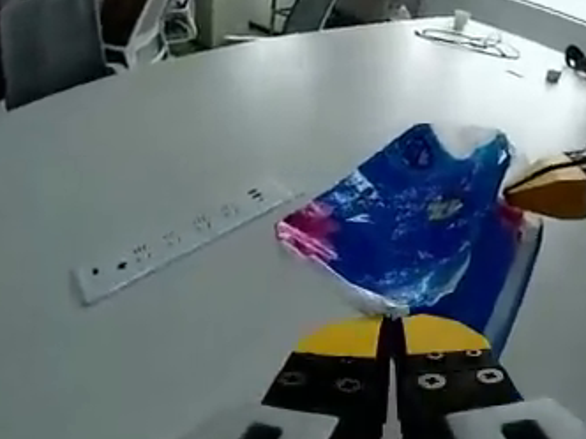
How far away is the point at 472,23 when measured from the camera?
1.490m

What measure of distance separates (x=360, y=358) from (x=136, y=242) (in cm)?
39.1

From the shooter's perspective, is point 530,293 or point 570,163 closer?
point 570,163

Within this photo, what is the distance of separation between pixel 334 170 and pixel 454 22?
129.7 cm

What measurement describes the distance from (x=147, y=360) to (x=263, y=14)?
11.185 feet

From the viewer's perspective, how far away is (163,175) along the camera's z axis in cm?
51.6

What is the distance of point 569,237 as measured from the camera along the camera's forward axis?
415 millimetres

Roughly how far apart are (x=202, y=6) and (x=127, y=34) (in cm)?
157.6

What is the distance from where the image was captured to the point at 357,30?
45.73 inches

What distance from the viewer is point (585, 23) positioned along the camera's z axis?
1404 millimetres

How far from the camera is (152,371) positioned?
12.03 inches

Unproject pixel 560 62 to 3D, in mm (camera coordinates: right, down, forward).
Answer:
(1064, -617, 1119)

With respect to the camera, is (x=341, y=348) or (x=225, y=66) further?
(x=225, y=66)

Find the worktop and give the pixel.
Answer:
[50, 170]

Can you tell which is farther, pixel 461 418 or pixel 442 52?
pixel 442 52

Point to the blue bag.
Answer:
[419, 223]

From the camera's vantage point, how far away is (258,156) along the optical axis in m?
0.555

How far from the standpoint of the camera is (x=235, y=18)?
2.990m

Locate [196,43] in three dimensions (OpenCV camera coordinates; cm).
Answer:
(-94.0, -149.9, 301.0)
